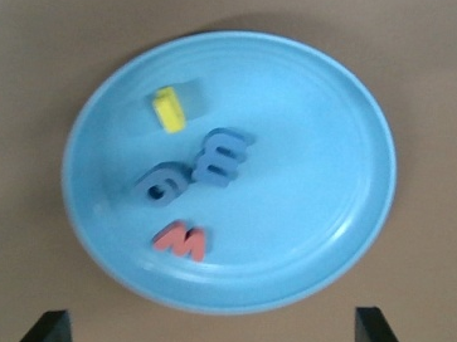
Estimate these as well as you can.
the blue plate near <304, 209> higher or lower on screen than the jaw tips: Higher.
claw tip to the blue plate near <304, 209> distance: 0.174m.
